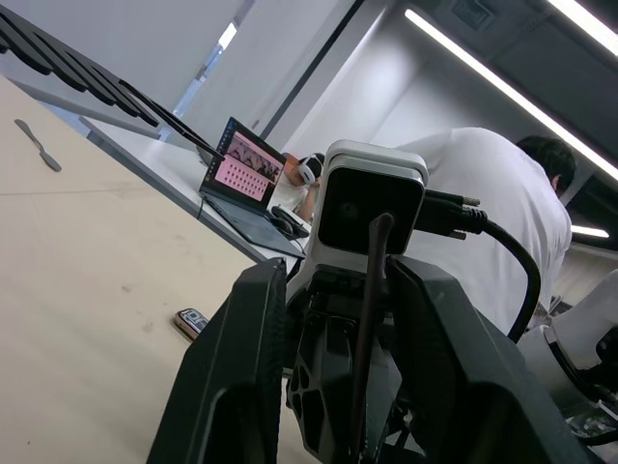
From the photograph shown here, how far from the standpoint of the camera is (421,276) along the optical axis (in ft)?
0.254

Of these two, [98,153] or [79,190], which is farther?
[98,153]

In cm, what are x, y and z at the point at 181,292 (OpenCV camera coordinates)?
(-13.7, 6.6, 43.4)

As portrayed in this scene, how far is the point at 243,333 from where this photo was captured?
66 millimetres

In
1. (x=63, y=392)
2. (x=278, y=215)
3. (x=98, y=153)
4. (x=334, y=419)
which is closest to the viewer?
(x=334, y=419)

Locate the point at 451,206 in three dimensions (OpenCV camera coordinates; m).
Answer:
(0.066, -0.012, 0.167)

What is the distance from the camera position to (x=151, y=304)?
37.1 cm

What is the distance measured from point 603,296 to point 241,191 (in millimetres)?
968

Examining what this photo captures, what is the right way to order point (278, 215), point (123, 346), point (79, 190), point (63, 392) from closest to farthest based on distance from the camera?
point (63, 392), point (123, 346), point (79, 190), point (278, 215)

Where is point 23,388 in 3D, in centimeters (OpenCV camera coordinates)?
(-15.5, 8.6, 21.4)

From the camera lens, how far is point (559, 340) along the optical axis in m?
0.270

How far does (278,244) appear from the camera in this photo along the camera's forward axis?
105.5 cm

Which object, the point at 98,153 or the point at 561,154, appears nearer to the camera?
the point at 98,153

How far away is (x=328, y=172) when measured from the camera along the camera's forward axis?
0.504ft

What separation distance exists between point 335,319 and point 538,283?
5.85 inches

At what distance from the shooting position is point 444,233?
171 mm

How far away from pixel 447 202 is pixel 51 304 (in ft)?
0.932

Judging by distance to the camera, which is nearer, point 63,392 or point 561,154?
point 63,392

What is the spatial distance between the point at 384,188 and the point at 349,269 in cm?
4.0

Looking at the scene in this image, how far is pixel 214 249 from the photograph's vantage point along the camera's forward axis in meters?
0.649

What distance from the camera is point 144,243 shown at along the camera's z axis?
18.98 inches

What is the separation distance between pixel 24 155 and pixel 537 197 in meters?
1.039

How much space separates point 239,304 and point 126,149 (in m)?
1.083
